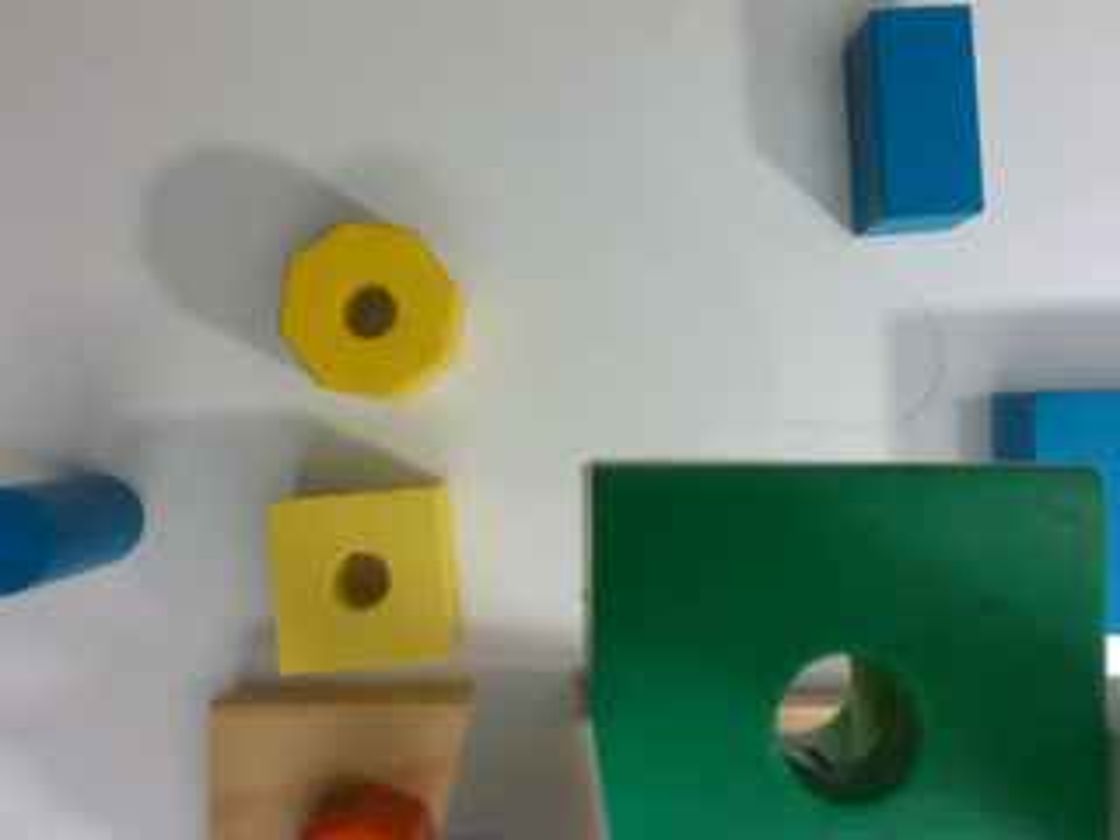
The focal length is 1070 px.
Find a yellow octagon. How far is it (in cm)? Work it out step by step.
Location: (372, 313)
Edges: (284, 295), (460, 324)
Size in the image = √((460 − 284)² + (324 − 295)²) = 178 px
Actual size ≈ 5.1 cm
Distance = focal length × actual size / size in the image = 1070 × 5.1 / 178 = 30.7 cm
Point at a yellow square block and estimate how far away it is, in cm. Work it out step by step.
Location: (362, 561)
Edges: (357, 496), (373, 667)
Size in the image = √((373 − 357)² + (667 − 496)²) = 172 px
Actual size ≈ 4.9 cm
Distance = focal length × actual size / size in the image = 1070 × 4.9 / 172 = 30.5 cm
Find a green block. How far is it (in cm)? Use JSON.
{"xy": [999, 670], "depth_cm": 3.1}
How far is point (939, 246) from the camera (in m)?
0.339
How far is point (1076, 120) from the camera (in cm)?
33.8
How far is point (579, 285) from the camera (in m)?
0.339
